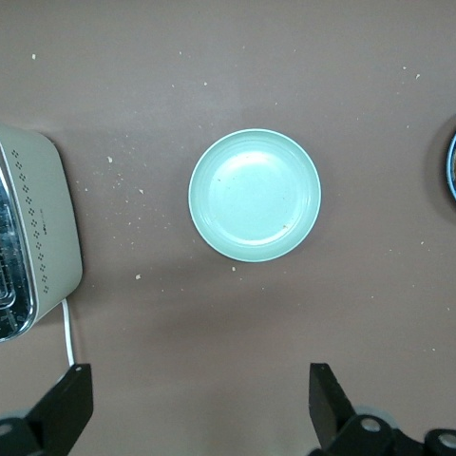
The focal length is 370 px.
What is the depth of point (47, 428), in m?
0.114
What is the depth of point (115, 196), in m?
0.563
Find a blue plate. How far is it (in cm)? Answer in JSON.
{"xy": [255, 189], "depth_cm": 56.8}
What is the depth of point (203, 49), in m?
0.538
